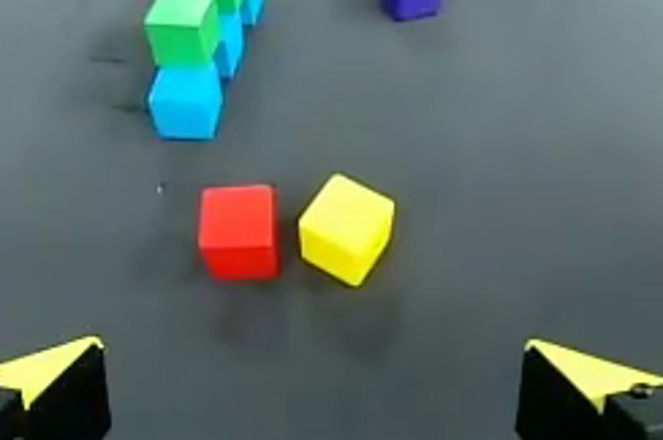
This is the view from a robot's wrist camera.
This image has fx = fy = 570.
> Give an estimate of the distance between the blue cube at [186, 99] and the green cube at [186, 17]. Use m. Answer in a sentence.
In the real scene, the blue cube at [186, 99] and the green cube at [186, 17] are separated by 0.041 meters, point to point.
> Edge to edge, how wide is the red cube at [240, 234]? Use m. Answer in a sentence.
Side to side, the width of the red cube at [240, 234] is about 0.032 meters.
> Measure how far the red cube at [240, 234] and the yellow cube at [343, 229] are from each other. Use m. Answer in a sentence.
The direct distance between the red cube at [240, 234] and the yellow cube at [343, 229] works out to 0.042 meters.
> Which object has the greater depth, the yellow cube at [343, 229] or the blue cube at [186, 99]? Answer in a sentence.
Between the yellow cube at [343, 229] and the blue cube at [186, 99], the greater distance from the camera belongs to the blue cube.
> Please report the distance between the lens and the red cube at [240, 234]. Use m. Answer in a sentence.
In camera coordinates, the red cube at [240, 234] has a depth of 0.231 meters.
